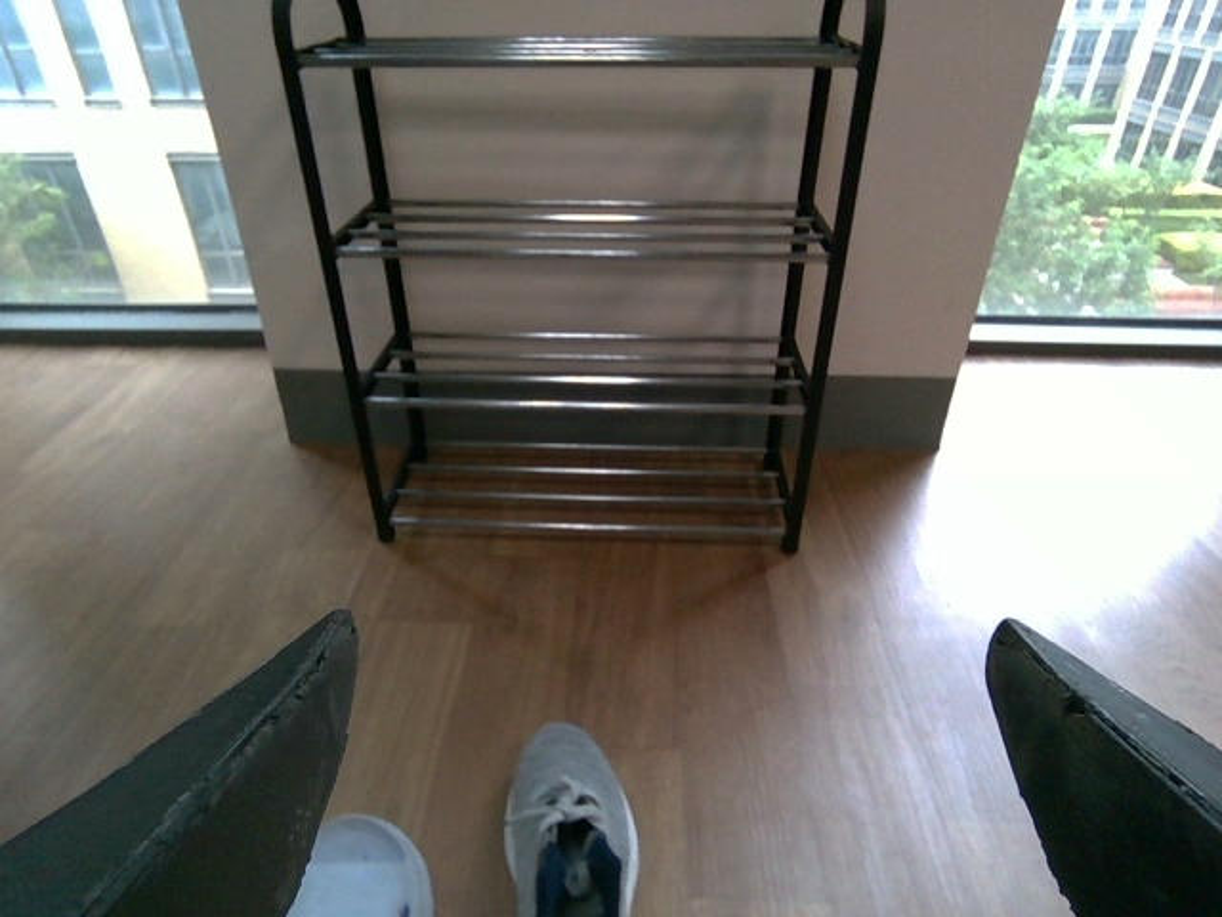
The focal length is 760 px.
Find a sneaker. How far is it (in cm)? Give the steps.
Position in the image: (569, 830)
Edge pixels: (506, 820), (632, 820)
Size in the image = 632 - 506 = 126 px
True size ≈ 9.6 cm
Distance = focal length * true size / size in the image = 760 * 9.6 / 126 = 57.9 cm
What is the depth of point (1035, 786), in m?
0.087
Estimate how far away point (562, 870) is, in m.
0.512
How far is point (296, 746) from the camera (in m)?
0.082
